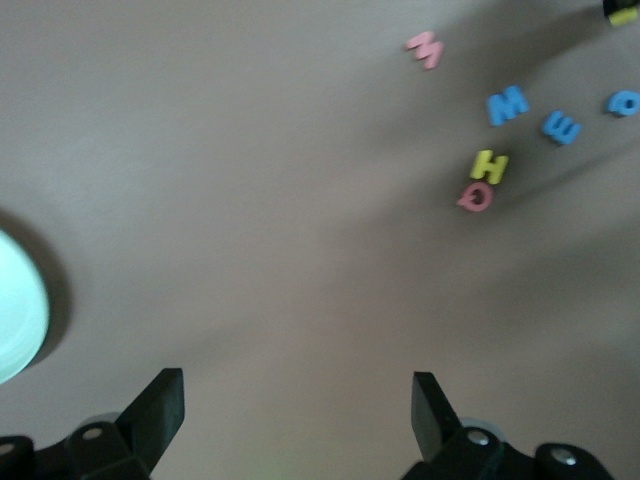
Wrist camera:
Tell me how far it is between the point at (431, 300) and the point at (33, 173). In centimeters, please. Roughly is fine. 44
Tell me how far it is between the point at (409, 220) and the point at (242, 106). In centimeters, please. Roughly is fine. 21
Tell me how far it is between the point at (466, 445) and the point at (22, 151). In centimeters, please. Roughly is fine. 45
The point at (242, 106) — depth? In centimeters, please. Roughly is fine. 39
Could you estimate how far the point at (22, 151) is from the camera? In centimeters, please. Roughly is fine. 37
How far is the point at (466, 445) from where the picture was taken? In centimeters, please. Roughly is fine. 10
